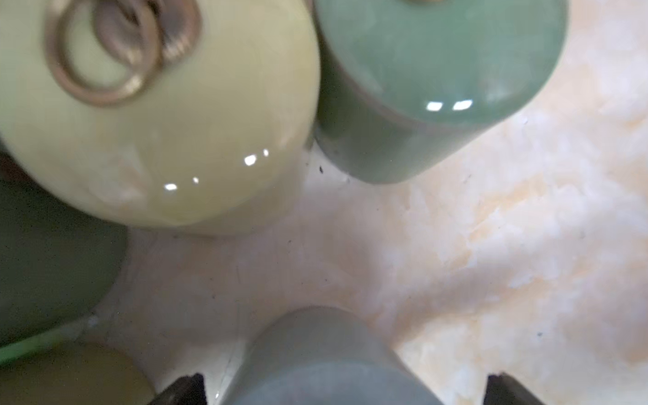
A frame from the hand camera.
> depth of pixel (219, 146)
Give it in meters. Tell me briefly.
The distance between the lens and pixel (219, 146) is 0.073 meters.
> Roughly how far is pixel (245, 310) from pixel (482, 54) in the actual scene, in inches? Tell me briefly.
The straight-line distance between pixel (245, 310) and pixel (482, 54) is 5.5 inches.
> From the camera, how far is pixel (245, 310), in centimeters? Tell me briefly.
Looking through the camera, pixel (245, 310) is about 15.4 centimeters away.
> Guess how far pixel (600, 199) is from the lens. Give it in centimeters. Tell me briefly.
In this image, the depth of pixel (600, 199) is roughly 17.9 centimeters.
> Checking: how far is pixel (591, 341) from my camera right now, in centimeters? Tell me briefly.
The distance from the camera to pixel (591, 341) is 16.6 centimeters.
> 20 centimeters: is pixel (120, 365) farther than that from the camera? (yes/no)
no
